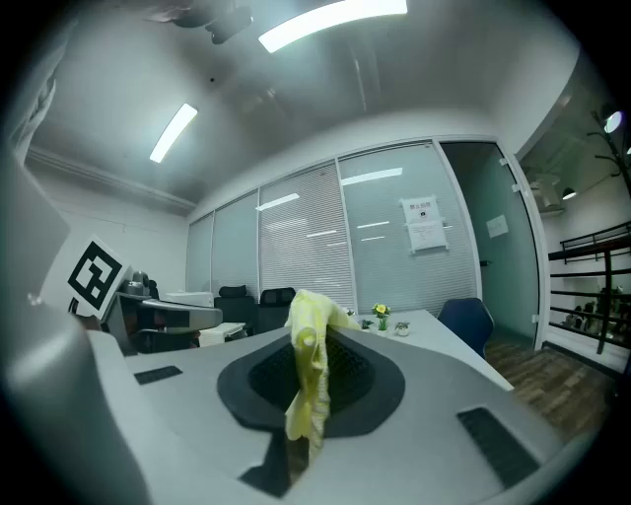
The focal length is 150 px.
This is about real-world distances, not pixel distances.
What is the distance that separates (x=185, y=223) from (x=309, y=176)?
3.007 metres

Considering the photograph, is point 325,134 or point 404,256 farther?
point 325,134

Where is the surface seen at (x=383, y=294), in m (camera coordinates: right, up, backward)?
(0.600, -0.382, -1.196)

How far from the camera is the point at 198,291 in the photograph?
2207mm

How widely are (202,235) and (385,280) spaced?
9.880 feet

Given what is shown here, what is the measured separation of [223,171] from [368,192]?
2.569 m

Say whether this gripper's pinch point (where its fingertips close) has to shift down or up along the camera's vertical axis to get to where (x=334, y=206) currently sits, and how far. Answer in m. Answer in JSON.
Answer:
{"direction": "up", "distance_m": 0.506}

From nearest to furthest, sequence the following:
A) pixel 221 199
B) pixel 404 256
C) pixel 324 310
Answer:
pixel 324 310 < pixel 404 256 < pixel 221 199

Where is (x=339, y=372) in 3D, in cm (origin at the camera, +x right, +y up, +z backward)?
(1.6, -7.8, -7.9)

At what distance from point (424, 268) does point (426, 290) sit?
18.6cm

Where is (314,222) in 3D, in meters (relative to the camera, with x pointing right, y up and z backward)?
(-0.002, 0.298, -1.544)

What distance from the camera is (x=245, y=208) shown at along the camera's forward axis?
78.76 inches

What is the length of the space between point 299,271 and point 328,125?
1961 mm

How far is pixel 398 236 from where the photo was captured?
121.3 cm

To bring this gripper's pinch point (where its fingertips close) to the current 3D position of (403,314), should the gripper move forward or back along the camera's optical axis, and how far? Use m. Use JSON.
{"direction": "forward", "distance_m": 0.929}

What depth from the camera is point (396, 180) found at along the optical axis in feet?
4.172

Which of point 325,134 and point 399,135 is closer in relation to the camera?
point 399,135

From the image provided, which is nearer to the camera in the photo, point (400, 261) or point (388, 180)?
point (400, 261)

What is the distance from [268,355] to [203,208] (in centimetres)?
344.6

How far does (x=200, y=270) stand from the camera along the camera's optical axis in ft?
7.386

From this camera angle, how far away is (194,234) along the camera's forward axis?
8.324 feet

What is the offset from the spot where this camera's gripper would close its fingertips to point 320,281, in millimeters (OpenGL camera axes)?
(72, -248, -1311)

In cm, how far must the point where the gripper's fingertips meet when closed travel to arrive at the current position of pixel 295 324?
1.4

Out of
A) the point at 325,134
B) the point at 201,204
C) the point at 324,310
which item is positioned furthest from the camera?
the point at 201,204

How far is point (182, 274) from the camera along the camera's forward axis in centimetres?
244.9

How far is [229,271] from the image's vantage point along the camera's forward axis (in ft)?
6.348

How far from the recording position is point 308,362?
0.084m
